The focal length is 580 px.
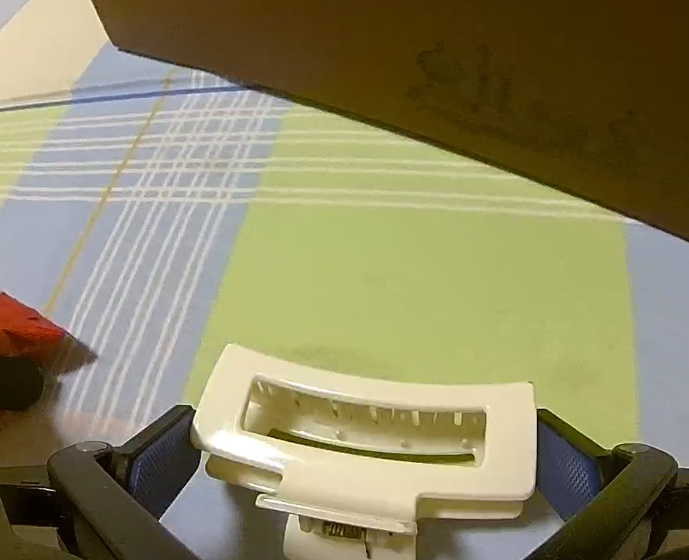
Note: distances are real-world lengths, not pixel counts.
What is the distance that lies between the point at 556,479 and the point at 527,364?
68 millimetres

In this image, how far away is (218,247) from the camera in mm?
226

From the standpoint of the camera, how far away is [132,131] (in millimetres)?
278

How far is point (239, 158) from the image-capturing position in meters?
0.253

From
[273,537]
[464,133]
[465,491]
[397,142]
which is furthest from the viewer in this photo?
[397,142]

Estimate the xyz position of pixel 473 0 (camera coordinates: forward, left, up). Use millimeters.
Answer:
(167, -40, 88)

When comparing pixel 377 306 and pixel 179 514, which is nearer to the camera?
pixel 179 514

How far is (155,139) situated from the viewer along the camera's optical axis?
271 mm

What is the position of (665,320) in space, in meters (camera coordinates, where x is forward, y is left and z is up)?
(0.177, -0.108, -0.014)

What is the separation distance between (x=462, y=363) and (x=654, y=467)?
99 millimetres

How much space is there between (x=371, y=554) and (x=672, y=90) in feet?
0.498

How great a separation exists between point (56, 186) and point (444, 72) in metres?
0.194

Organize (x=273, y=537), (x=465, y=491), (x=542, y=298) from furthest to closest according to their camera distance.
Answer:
(x=542, y=298), (x=273, y=537), (x=465, y=491)

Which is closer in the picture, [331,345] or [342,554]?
[342,554]

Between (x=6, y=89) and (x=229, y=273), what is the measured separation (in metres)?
0.252

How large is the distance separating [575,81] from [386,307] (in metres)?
0.098

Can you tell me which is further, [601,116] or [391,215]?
[391,215]

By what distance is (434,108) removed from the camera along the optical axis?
0.720ft

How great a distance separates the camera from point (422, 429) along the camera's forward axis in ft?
0.429

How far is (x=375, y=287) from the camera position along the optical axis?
20.4 centimetres

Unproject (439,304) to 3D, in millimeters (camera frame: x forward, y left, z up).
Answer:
(196, -32, -8)

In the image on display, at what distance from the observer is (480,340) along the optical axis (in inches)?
7.33

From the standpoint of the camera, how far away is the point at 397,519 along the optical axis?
11.3cm
